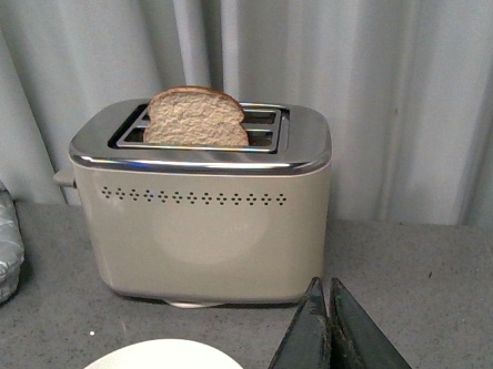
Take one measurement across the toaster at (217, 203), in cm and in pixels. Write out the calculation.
Actual size ≈ 23.3 cm
Edge pixels: (81, 200), (326, 207)
Apparent size = sqrt((326 - 81)^2 + (207 - 200)^2) = 245 px
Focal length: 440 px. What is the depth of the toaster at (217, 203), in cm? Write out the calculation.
Depth = focal length * actual size / apparent size = 440 * 23.3 / 245 = 41.8 cm
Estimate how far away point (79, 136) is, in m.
0.427
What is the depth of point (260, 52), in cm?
55.9
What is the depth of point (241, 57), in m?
0.545
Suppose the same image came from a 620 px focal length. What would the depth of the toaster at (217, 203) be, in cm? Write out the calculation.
Depth = focal length * actual size / apparent size = 620 * 23.3 / 245 = 59.0 cm
